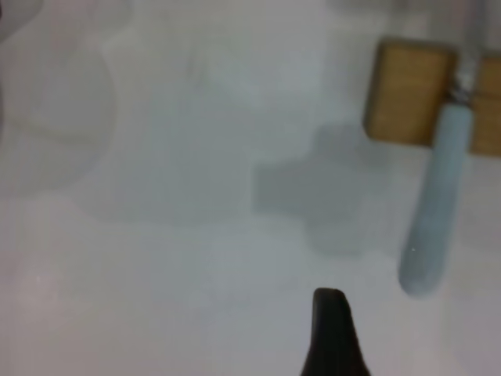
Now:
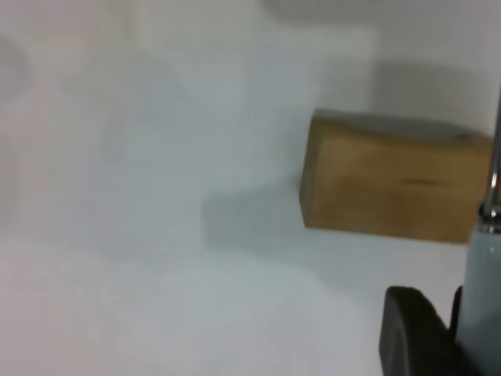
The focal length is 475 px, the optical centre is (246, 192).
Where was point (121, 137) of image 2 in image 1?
[195, 74]
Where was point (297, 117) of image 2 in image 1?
[357, 49]
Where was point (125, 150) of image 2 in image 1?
[198, 86]
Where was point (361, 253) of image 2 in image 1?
[417, 183]
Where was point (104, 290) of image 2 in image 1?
[178, 218]
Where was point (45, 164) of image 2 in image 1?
[129, 101]
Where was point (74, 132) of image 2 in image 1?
[155, 70]
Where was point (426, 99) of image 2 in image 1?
[482, 28]
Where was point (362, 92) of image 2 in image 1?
[420, 23]
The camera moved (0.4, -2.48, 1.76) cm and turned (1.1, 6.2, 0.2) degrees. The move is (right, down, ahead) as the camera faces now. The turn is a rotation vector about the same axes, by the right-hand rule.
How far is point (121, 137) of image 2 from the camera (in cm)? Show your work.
Match in image 1: (195, 74)
Lens distortion: small
With the camera's turn undone = (195, 74) rotated by (-1.1, -6.2, -0.2) degrees = (142, 82)
Parallax in y = 82 − 137 = -55 px
Pixels from centre = 82 − 192 = -110 px
Depth = (focal length × move down − pixels from centre × move ahead) / parallax = (475 × (-2.48) − (-110) × 1.76) / (-55) = (-1178 − (-193.6)) / (-55) = -984.4 / (-55) = 17.9 cm
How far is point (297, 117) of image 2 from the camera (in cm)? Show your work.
Match in image 1: (357, 49)
Lens distortion: small
With the camera's turn undone = (357, 49) rotated by (-1.1, -6.2, -0.2) degrees = (303, 61)
Parallax in y = 61 − 117 = -56 px
Pixels from centre = 61 − 192 = -131 px
Depth = (focal length × move down − pixels from centre × move ahead) / parallax = (475 × (-2.48) − (-131) × 1.76) / (-56) = (-1178 − (-230.56)) / (-56) = -947.44 / (-56) = 16.9 cm
